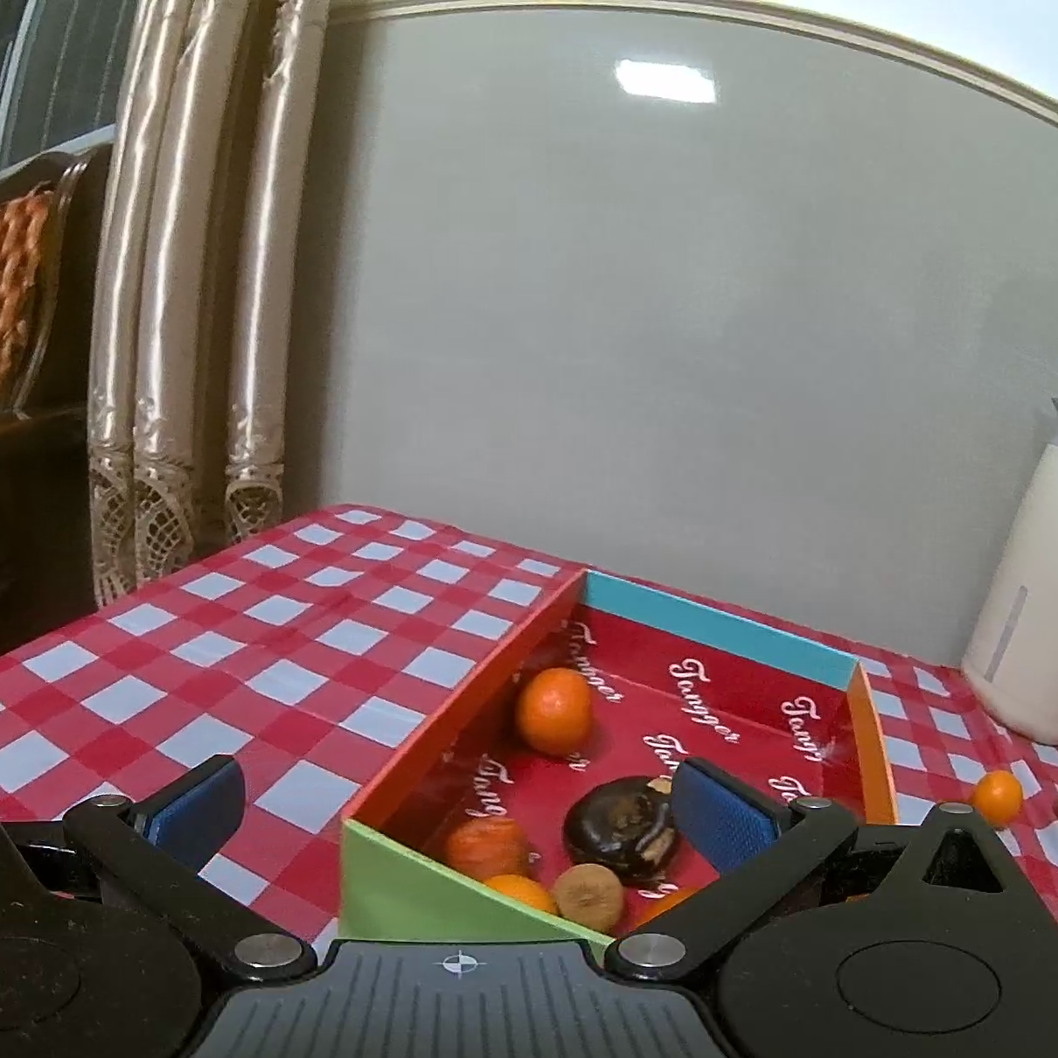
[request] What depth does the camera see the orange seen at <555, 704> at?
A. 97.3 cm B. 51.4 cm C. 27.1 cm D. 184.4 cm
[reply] C. 27.1 cm
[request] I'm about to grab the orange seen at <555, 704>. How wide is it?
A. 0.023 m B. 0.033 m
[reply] B. 0.033 m
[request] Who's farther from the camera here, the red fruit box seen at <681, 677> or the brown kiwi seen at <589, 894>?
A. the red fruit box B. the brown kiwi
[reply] A. the red fruit box
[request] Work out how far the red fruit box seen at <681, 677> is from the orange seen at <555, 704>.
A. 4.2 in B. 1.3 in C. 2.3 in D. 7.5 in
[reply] A. 4.2 in
